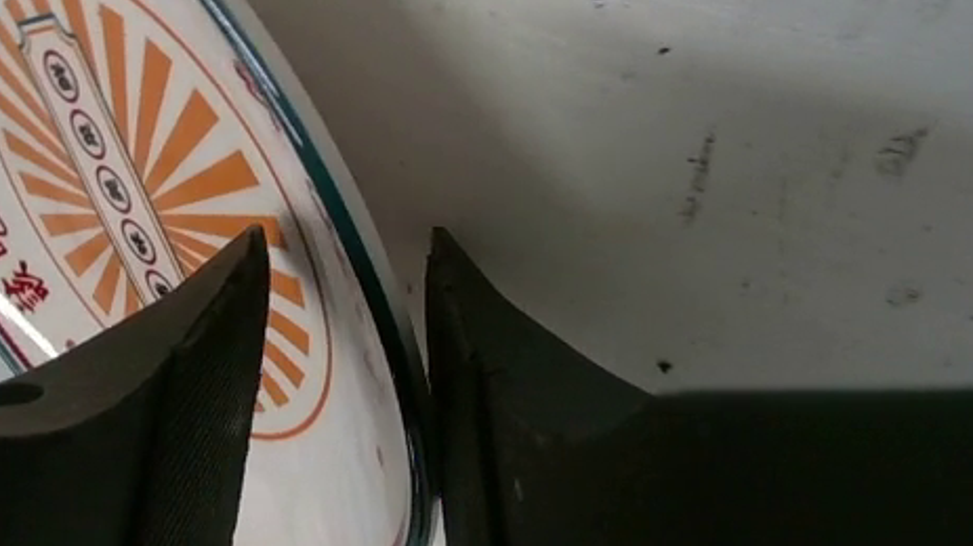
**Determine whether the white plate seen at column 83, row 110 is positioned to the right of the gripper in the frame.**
No

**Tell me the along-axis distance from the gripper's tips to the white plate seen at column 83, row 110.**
40 millimeters

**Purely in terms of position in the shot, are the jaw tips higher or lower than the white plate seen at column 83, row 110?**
Lower

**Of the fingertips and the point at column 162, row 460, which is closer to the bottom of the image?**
The point at column 162, row 460

